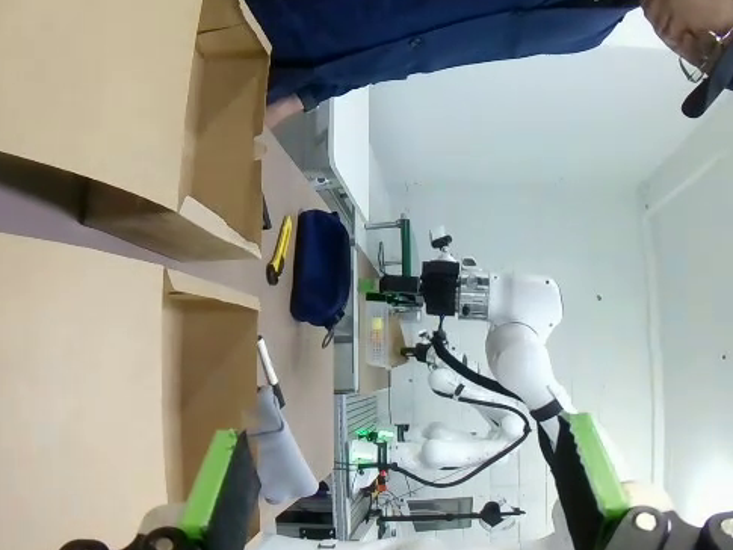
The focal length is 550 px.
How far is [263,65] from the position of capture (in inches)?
22.13

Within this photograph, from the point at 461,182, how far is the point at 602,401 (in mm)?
1844

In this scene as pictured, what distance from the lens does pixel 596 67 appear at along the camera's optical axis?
2.630 metres

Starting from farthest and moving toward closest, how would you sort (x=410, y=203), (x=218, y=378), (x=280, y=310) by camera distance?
1. (x=410, y=203)
2. (x=280, y=310)
3. (x=218, y=378)

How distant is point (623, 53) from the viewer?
2496 millimetres

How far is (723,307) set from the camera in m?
2.535

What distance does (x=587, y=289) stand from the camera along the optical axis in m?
3.632

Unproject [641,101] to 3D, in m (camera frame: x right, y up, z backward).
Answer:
(1.607, 1.031, -2.836)

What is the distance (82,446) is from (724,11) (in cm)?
78.9

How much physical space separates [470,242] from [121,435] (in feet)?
11.981

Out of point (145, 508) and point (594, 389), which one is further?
point (594, 389)

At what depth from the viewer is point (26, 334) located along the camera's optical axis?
245 millimetres

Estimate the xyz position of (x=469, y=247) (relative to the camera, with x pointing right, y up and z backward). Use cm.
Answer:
(72.4, 19.9, -382.0)

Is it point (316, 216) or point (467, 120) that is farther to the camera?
point (467, 120)

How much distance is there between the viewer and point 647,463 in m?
3.268

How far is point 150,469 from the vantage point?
320 mm

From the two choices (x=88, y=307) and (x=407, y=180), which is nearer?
(x=88, y=307)

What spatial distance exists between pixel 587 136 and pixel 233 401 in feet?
10.771

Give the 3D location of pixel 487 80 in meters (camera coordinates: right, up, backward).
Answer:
(0.658, 1.076, -2.849)

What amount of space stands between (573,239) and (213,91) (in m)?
3.569

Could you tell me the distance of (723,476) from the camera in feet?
7.691

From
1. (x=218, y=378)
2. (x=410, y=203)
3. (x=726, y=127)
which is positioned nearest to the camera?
(x=218, y=378)

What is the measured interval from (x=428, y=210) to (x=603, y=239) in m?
1.299
